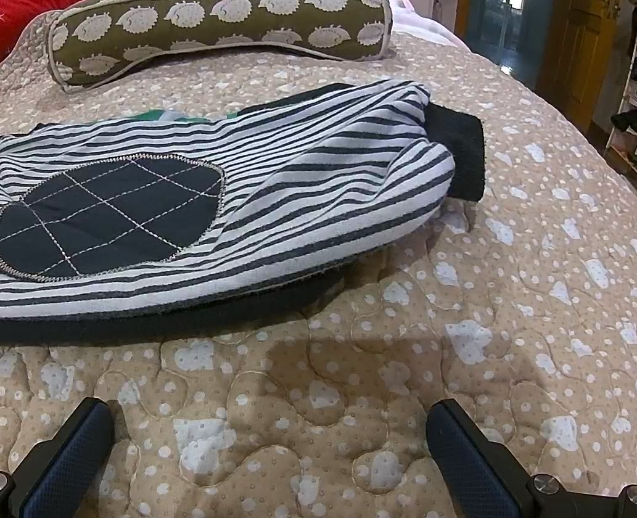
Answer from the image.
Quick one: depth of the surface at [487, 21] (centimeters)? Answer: Roughly 238.5 cm.
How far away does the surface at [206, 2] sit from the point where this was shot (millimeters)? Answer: Roughly 319 mm.
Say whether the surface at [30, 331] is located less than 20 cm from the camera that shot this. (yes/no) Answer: Yes.
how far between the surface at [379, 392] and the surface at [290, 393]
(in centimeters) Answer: Roughly 2.6 cm.
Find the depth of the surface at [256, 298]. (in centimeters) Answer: Roughly 11.5 cm.
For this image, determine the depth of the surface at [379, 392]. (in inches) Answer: Roughly 4.1 in.
